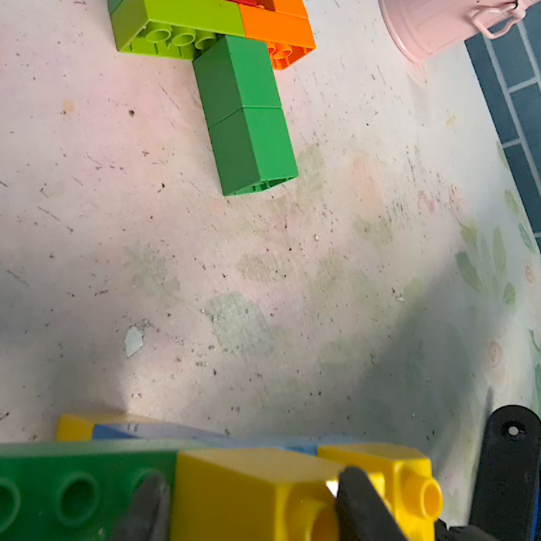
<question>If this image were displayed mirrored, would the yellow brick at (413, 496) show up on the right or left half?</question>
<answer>left</answer>
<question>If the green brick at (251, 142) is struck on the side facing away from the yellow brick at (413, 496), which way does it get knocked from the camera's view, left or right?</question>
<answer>right</answer>
